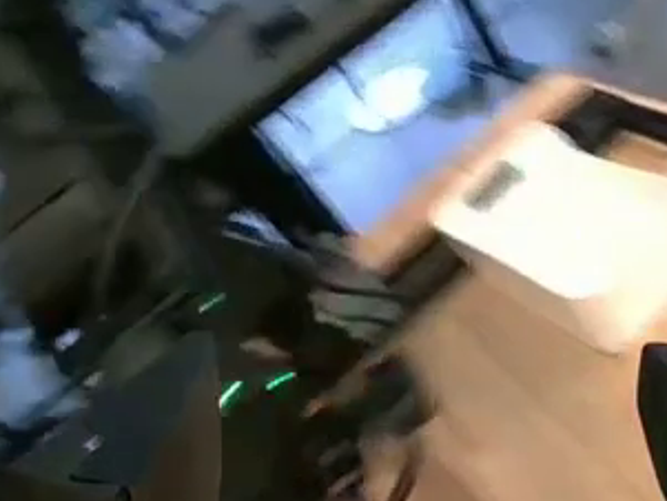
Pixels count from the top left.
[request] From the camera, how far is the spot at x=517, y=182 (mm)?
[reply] It's 636 mm away.
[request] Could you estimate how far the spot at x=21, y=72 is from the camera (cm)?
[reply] 41.3 cm or so.
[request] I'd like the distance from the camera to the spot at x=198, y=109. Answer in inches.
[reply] Maybe 40.9 in.
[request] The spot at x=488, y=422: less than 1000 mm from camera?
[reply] yes
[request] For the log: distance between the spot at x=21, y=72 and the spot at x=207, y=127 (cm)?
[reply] Just about 55.8 cm.
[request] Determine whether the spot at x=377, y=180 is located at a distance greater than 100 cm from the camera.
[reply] yes
